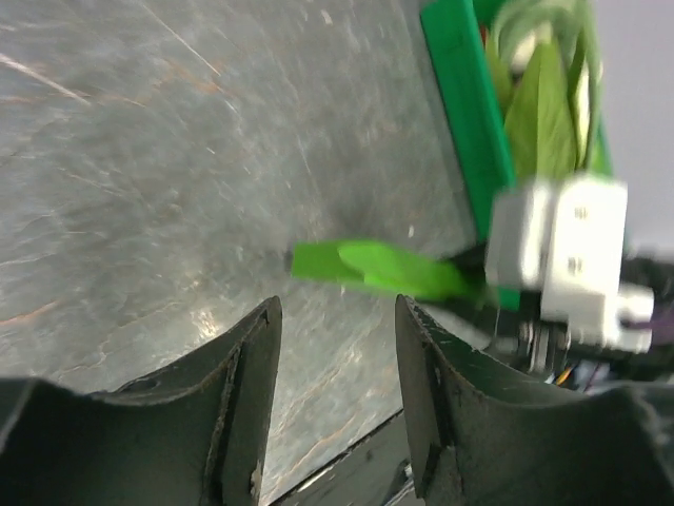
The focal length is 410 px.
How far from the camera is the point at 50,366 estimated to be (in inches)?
8.81

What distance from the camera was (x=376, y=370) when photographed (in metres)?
0.361

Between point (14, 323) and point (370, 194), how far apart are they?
0.874 ft

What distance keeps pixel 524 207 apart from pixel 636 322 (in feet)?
0.341

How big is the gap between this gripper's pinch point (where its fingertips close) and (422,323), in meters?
0.041

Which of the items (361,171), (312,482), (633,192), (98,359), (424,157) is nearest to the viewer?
(98,359)

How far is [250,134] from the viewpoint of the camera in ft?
0.998

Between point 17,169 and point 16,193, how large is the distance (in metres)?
0.013

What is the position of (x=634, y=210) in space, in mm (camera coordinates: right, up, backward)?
(490, 73, -689)

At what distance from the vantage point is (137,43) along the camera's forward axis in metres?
0.261

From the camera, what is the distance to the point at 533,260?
15.5 cm

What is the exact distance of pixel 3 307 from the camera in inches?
8.42

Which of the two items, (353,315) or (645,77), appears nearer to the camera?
(353,315)

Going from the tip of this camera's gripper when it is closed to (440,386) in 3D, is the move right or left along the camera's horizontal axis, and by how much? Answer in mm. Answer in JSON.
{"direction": "right", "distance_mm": 22}

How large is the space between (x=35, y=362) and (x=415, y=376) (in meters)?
0.217

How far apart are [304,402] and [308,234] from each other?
13.0 cm

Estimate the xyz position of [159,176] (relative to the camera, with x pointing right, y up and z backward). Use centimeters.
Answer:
(-11.8, 5.0, -26.4)

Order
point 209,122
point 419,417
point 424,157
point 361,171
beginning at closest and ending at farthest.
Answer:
point 419,417 < point 209,122 < point 361,171 < point 424,157

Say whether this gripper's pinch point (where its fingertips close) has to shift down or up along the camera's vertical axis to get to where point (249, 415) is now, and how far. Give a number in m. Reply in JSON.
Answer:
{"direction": "down", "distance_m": 0.019}

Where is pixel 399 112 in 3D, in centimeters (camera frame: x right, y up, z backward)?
(5.4, 13.7, -39.9)

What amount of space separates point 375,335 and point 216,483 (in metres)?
0.295

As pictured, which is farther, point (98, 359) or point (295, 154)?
point (295, 154)

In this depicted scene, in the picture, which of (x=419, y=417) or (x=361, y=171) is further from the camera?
(x=361, y=171)

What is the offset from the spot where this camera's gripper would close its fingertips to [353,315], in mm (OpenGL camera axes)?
(11, -33, -200)

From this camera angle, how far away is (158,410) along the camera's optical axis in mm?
51

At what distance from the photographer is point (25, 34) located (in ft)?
0.745

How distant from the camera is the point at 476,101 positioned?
402 millimetres
